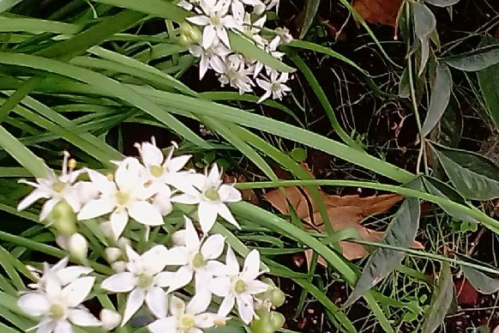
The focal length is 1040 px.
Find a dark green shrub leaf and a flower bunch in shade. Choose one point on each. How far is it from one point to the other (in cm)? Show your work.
Dark green shrub leaf: at (393, 238), depth ≈ 25.1 cm
Flower bunch in shade: at (143, 253), depth ≈ 18.9 cm
Difference across the image ≈ 5.3 cm
Depth difference = 25.1 − 18.9 = 6.2 cm
Straight-line distance = √(difference across the image² + depth difference²) = √(5.3² + 6.2²) = 8.2 cm
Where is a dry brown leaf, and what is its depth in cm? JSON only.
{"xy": [336, 213], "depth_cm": 32.2}
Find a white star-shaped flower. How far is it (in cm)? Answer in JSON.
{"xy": [60, 305], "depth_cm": 18.0}
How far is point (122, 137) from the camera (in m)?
0.30
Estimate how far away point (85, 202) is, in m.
0.18
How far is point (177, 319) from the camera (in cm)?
19.0
